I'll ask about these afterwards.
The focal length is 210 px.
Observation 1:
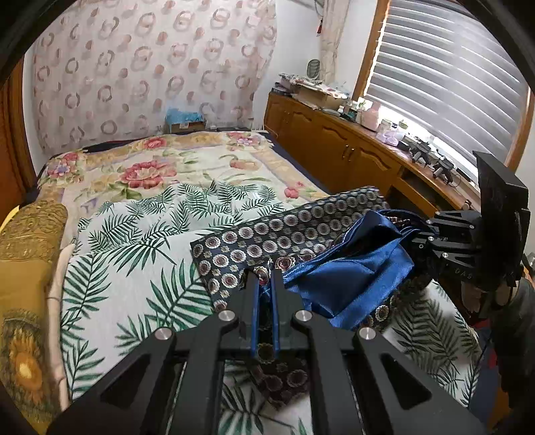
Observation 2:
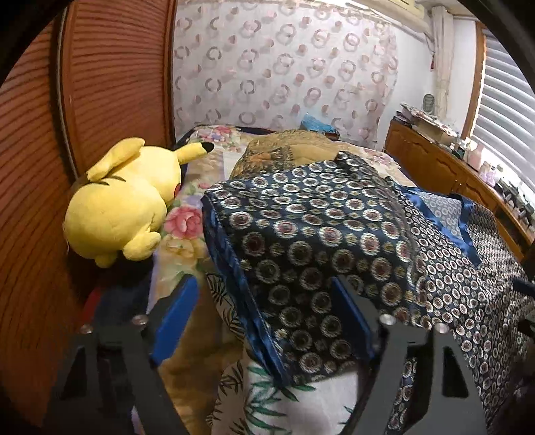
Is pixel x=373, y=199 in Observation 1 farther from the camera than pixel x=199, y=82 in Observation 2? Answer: No
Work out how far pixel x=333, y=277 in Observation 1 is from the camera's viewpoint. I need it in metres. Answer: 0.116
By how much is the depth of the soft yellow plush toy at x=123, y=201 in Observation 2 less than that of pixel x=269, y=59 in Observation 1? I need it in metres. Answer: 1.153
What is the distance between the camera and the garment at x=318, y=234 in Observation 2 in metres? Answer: 0.127
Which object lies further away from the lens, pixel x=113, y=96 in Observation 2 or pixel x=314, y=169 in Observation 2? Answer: pixel x=113, y=96 in Observation 2
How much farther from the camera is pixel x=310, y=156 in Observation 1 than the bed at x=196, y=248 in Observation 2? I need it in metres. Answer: 1.143
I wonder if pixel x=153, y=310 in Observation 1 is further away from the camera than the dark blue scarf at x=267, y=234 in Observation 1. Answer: No
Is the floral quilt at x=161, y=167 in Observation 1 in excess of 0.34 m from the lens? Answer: Yes
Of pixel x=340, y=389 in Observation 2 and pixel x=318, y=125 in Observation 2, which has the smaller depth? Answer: pixel x=340, y=389 in Observation 2
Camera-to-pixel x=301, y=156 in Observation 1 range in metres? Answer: 1.688
